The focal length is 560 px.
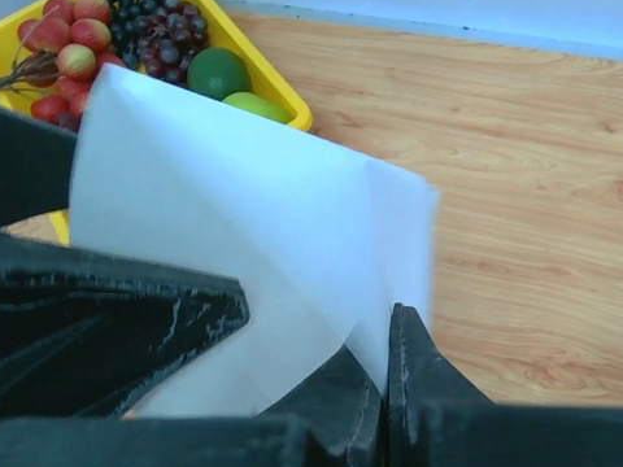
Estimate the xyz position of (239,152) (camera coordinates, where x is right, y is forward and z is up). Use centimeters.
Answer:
(-1.6, 13.4, 1.9)

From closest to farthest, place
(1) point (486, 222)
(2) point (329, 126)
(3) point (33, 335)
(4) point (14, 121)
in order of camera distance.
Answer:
(3) point (33, 335) < (4) point (14, 121) < (1) point (486, 222) < (2) point (329, 126)

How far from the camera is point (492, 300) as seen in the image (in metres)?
0.454

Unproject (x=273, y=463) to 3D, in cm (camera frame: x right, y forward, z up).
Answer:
(-0.2, 3.3, -1.4)

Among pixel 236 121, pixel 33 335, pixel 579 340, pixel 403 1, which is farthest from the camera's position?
pixel 403 1

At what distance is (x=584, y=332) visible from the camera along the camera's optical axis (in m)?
0.421

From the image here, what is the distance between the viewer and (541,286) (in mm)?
448

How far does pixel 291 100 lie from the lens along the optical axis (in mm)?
532

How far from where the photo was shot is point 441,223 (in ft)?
1.640

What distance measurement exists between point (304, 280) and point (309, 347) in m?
0.016

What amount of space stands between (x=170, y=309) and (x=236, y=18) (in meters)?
0.647

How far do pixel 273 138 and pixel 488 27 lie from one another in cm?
56.0

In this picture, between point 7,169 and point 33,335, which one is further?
point 7,169

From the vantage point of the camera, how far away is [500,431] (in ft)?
0.105

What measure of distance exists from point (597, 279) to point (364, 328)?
39.1 cm

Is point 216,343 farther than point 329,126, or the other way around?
point 329,126

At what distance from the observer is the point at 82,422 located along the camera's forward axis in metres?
0.036

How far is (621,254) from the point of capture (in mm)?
443

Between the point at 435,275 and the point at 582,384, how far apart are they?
0.148m

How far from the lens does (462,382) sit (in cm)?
8.9

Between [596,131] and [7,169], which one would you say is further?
[596,131]

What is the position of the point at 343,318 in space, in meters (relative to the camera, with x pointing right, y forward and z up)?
(0.008, 0.129, -0.020)

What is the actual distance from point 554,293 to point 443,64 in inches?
11.14
